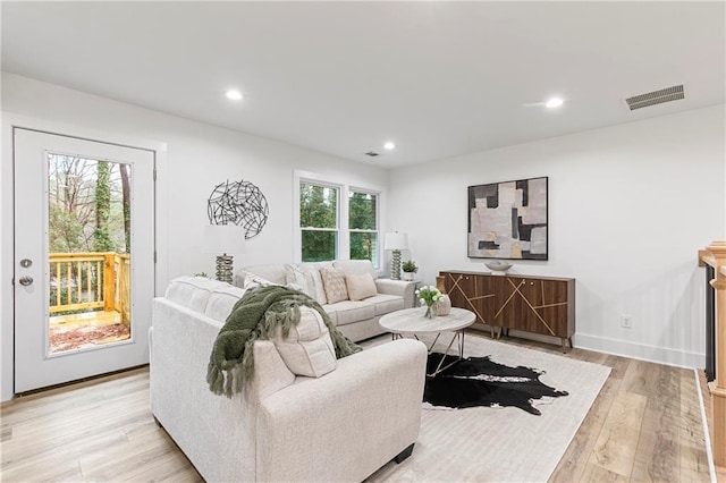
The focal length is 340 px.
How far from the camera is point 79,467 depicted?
1817mm

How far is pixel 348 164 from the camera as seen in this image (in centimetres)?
518

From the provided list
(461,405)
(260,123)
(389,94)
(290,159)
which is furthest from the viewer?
(290,159)

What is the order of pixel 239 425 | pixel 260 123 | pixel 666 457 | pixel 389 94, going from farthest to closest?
1. pixel 260 123
2. pixel 389 94
3. pixel 666 457
4. pixel 239 425

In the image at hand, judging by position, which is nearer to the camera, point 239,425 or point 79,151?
point 239,425

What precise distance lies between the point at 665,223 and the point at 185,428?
4.37 m

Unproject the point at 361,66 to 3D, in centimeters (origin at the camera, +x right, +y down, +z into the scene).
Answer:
(-1, -125, 244)

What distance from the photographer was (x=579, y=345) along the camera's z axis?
3844mm

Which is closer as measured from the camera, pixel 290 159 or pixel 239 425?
pixel 239 425

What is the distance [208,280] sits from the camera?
212 cm

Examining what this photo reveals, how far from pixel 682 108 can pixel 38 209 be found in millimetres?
5644

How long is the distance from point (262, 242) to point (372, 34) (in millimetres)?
2710

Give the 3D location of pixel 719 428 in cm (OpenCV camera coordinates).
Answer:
(182, 95, 174)

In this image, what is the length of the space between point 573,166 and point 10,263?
5347 mm

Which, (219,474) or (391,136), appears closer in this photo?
(219,474)

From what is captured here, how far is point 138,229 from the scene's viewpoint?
10.4ft

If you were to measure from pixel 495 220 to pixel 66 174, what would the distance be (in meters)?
4.53

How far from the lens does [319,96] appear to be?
2.96 meters

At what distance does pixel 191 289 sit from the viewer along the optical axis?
1957 millimetres

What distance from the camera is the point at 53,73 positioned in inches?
101

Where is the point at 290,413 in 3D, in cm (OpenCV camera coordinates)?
(-26, 62, 123)

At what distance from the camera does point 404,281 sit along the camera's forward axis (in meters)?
4.57

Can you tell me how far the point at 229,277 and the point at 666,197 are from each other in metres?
4.41
